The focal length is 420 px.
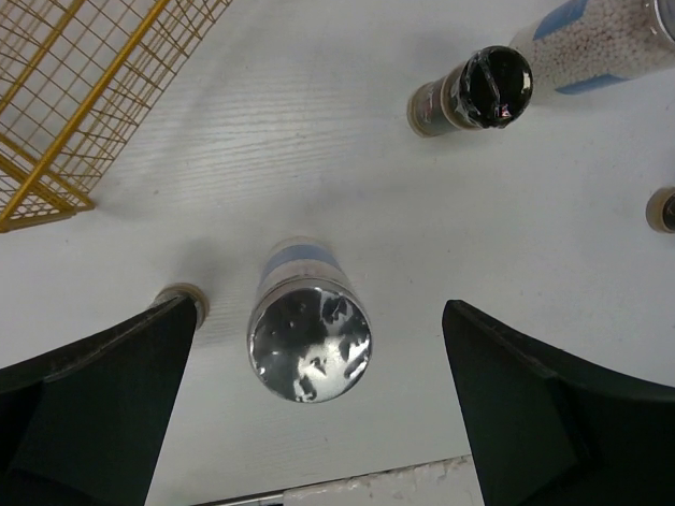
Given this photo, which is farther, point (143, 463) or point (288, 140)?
point (288, 140)

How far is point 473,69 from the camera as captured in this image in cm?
21.7

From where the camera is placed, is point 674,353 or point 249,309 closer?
point 249,309

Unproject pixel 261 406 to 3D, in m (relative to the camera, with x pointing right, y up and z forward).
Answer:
(-0.063, -0.128, 0.347)

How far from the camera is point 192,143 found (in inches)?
12.01

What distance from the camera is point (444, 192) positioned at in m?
0.333

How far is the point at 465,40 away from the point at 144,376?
1.039ft

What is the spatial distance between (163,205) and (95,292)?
0.086 m

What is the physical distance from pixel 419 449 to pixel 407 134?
27.2 cm

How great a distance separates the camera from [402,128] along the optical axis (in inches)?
12.62

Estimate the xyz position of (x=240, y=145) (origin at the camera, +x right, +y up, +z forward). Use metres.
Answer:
(-0.072, 0.079, 0.309)

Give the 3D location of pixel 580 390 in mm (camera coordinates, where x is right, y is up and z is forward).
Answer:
(40, -23, 68)

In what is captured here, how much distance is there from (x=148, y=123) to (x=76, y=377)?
261 mm

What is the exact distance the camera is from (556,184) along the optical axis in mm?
343

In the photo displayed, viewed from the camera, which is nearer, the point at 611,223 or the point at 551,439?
the point at 551,439

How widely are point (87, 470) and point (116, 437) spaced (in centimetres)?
1.2

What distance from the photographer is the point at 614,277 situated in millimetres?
364

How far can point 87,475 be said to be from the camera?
8.5cm

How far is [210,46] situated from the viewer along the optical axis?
295 mm

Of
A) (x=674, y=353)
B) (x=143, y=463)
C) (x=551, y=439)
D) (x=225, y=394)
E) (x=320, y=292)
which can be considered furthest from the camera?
(x=674, y=353)

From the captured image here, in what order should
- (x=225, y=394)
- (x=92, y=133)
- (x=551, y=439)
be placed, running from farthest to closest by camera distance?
(x=225, y=394), (x=92, y=133), (x=551, y=439)

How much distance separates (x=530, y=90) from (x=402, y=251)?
152 mm

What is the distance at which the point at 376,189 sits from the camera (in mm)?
327
